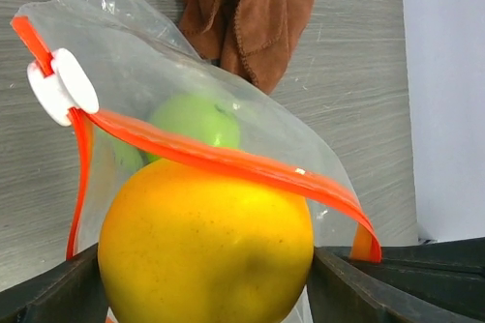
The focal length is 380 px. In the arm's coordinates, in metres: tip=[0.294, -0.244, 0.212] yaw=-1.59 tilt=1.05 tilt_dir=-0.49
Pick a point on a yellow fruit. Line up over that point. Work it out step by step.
Yellow fruit: at (206, 252)
Going straight down, the gripper lands at: (208, 251)
Offset right in the image ≈ -0.021 m
Offset up in the image ≈ 0.004 m
Image right, in the arm's axes = (cos(yaw), sin(yaw)) = (cos(-1.59), sin(-1.59)) = (-0.019, -1.000)
Image up, in the arm's axes = (-sin(yaw), cos(yaw)) = (1.000, -0.019)
Move = offset right * image right + offset up * image up = -0.021 * (-0.019, -1.000) + 0.004 * (1.000, -0.019) = (0.004, 0.021) m
Target = tip + move = (0.294, -0.244) + (0.004, 0.021) = (0.298, -0.223) m
Distance to move = sqrt(0.004^2 + 0.021^2) = 0.021 m
Lined up before moving (within 0.02 m)? 0.021 >= 0.02, so no
